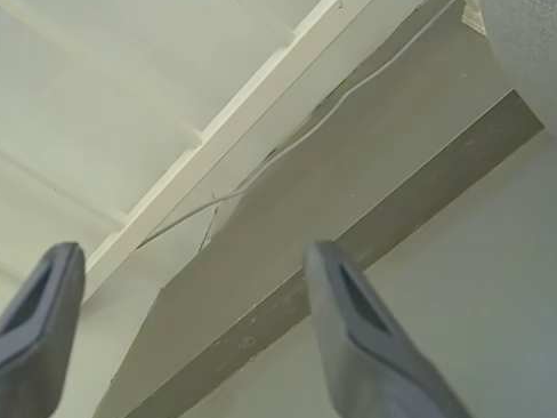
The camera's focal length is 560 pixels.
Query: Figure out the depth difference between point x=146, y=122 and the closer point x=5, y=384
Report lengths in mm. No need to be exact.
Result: around 936 millimetres
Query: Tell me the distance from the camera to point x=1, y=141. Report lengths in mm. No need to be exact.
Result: around 774 millimetres
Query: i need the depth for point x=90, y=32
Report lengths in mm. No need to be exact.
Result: around 886 millimetres
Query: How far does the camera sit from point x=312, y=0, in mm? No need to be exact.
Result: around 977 millimetres
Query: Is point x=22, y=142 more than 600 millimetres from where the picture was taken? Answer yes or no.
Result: yes
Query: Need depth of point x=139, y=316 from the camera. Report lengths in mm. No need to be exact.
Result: around 1095 millimetres
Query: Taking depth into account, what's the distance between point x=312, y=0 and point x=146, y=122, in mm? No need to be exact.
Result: around 356 millimetres
